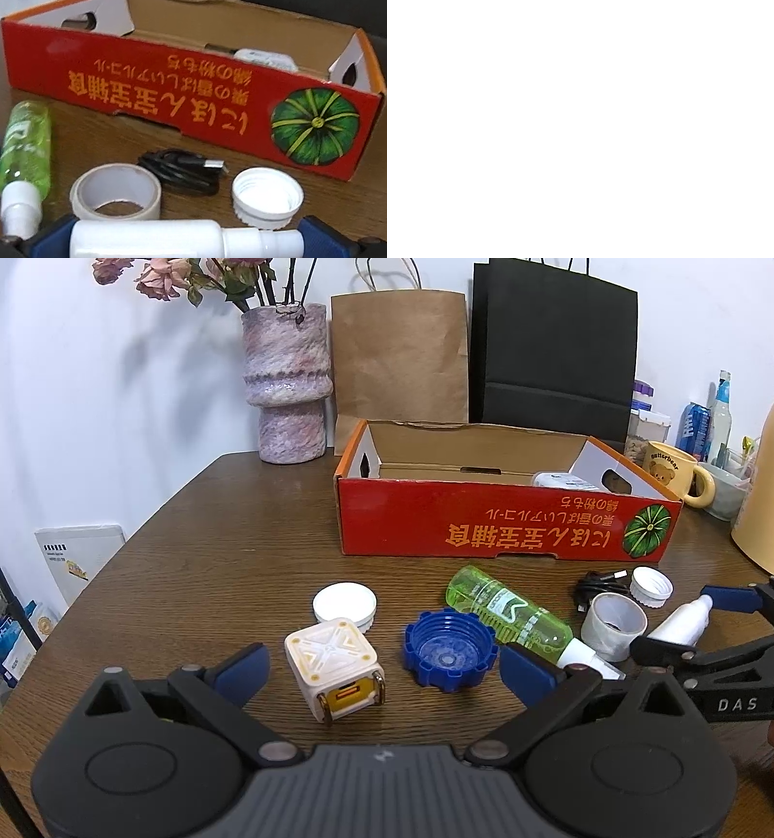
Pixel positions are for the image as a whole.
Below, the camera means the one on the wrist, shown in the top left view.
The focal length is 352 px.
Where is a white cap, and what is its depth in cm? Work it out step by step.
Pixel: (268, 197)
Endpoints: (231, 189), (300, 207)
Span in the image = sqrt((300 - 231)**2 + (207 - 189)**2) = 71 px
True span ~ 4.1 cm
Distance = focal length * true span / span in the image = 352 * 4.1 / 71 = 20.3 cm
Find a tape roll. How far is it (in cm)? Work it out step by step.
Pixel: (117, 189)
Endpoints: (69, 193), (161, 191)
Span in the image = sqrt((161 - 69)**2 + (193 - 191)**2) = 92 px
True span ~ 4.8 cm
Distance = focal length * true span / span in the image = 352 * 4.8 / 92 = 18.4 cm
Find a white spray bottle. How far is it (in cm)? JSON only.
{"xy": [147, 253], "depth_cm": 11.4}
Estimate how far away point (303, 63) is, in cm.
43.1
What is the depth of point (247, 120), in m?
0.245
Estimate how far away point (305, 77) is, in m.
0.213
